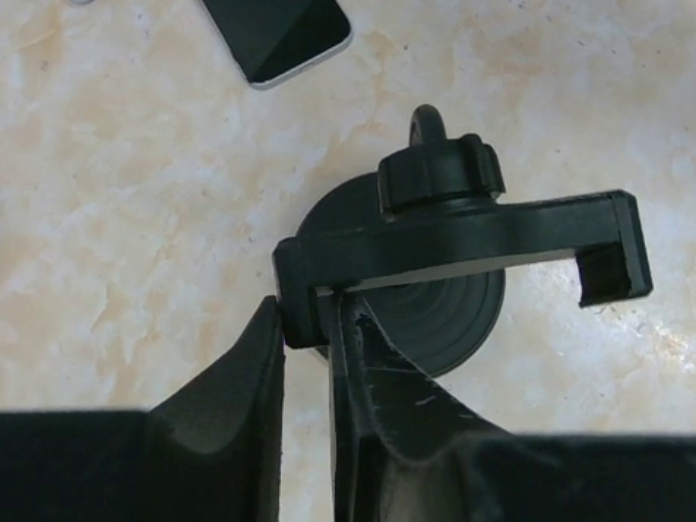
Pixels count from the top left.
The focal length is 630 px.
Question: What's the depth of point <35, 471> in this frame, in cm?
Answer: 3.1 cm.

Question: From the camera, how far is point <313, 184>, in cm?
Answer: 35.3 cm.

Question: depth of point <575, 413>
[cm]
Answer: 32.6 cm.

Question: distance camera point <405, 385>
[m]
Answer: 0.094 m.

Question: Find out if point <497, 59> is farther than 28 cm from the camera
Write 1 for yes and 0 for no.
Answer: 1

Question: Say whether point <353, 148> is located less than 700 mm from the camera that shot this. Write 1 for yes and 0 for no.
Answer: 1

